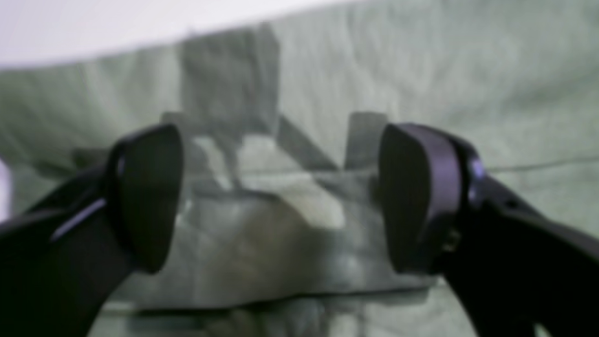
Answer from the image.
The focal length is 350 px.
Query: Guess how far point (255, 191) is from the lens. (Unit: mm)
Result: 157 millimeters
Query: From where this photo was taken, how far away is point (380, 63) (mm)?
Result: 150 millimeters
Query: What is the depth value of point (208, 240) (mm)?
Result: 157 millimeters
